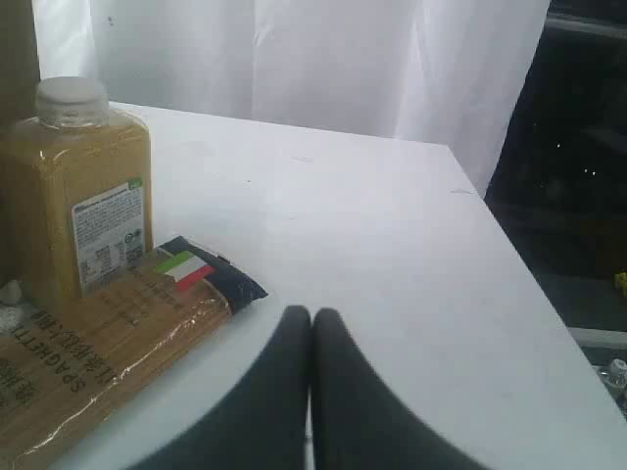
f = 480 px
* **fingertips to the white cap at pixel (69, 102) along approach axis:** 203 mm
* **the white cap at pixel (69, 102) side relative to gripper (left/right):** left
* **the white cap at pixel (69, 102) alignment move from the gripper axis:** left 146 mm, then up 32 mm
